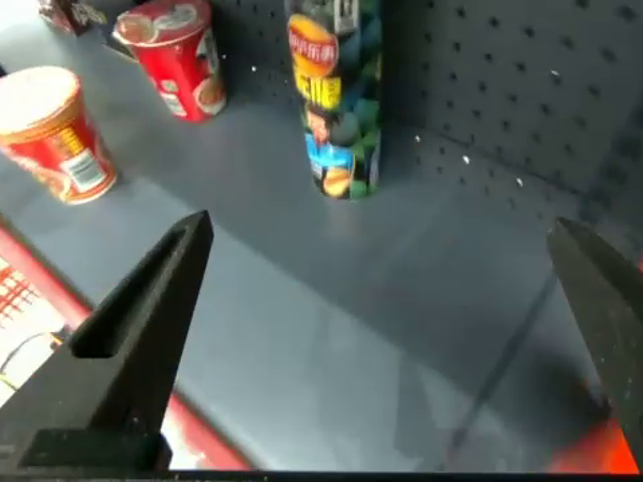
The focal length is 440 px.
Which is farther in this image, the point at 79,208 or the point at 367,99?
the point at 79,208

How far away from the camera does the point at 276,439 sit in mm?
315

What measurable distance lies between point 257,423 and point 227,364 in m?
0.054

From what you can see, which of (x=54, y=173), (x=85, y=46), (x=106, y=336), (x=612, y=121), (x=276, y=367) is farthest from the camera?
(x=85, y=46)

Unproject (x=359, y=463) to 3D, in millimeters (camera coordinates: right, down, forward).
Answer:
(26, 151, 298)

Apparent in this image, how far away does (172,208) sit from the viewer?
1.526 feet

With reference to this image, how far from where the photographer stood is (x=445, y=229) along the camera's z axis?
0.411 metres

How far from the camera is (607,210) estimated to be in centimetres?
33.8

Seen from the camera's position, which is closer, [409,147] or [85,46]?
[409,147]

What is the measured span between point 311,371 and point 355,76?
0.226 m

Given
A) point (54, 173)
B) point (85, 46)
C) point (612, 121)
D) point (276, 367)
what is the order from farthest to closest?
1. point (85, 46)
2. point (54, 173)
3. point (276, 367)
4. point (612, 121)

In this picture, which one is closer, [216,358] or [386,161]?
[216,358]

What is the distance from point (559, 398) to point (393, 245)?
0.182 m

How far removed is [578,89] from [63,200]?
47.8cm

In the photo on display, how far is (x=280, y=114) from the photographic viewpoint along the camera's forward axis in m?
0.536

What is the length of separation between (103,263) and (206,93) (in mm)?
214

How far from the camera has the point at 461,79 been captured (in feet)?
1.121

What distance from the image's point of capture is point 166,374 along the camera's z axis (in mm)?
93

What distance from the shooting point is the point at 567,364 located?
32.5 centimetres

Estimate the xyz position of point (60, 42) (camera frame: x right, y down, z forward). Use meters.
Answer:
(-0.407, -0.313, 0.716)

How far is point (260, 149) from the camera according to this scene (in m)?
0.508

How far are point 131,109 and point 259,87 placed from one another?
178 millimetres

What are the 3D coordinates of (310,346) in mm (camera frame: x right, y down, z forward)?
(-9, 84, 355)
